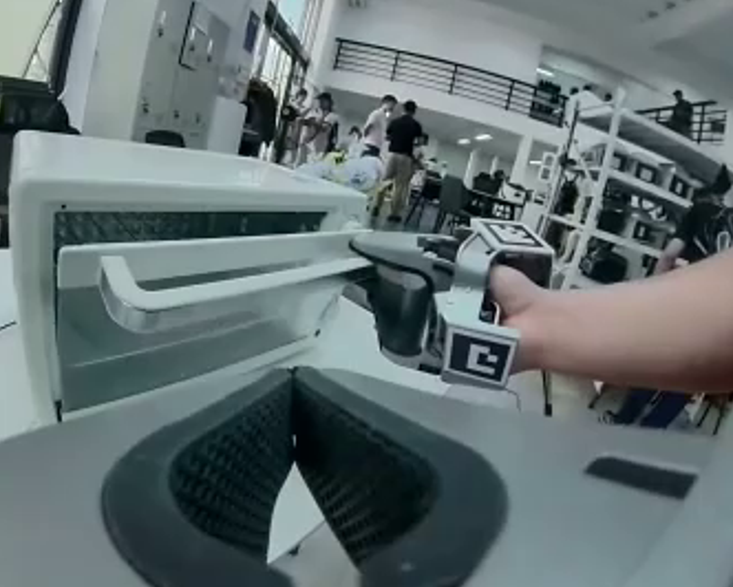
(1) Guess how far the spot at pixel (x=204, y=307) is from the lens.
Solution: Looks like 204 mm.
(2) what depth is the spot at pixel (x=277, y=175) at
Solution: Maybe 420 mm.
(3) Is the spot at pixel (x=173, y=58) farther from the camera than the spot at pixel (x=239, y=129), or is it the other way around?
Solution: The spot at pixel (x=239, y=129), it's more distant.
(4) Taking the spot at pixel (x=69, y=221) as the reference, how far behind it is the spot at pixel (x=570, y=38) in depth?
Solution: Depth difference is 3812 mm.
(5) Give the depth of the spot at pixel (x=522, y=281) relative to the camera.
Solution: Approximately 283 mm.
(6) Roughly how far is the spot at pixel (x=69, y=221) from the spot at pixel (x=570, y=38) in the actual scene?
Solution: It's about 6412 mm.
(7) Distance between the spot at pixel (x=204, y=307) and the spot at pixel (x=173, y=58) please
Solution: I get 2077 mm.
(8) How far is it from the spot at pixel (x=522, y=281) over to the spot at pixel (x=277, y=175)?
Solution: 325 mm
